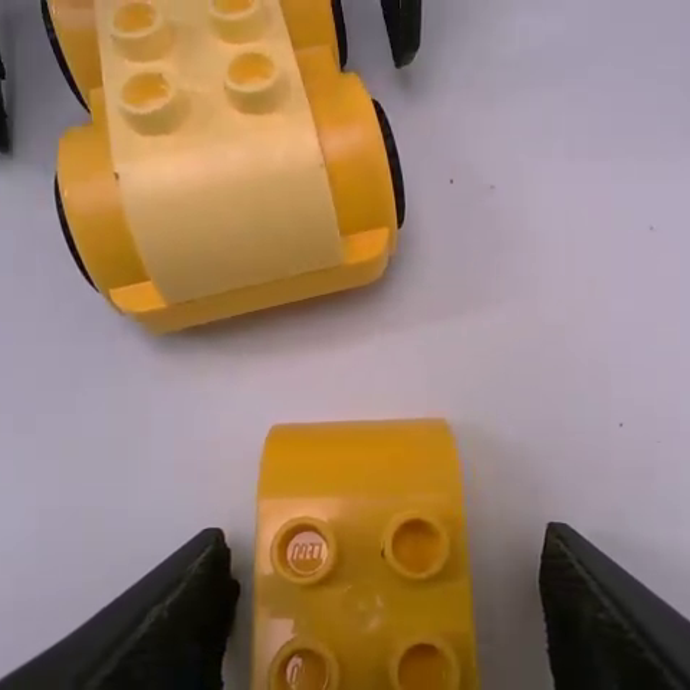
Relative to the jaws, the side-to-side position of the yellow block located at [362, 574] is 3 millimeters to the left.
